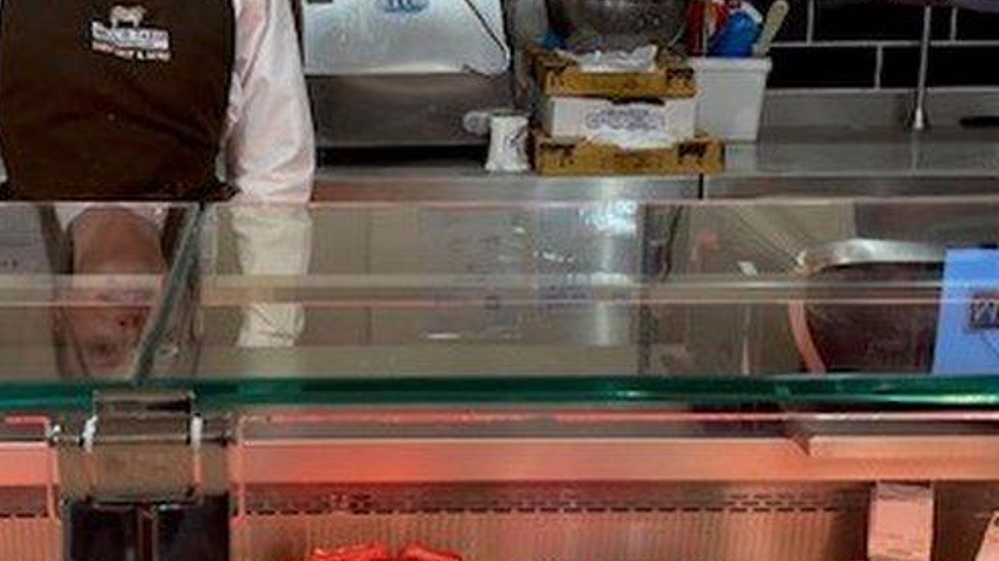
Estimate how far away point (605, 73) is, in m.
3.152
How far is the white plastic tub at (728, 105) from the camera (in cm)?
345.7
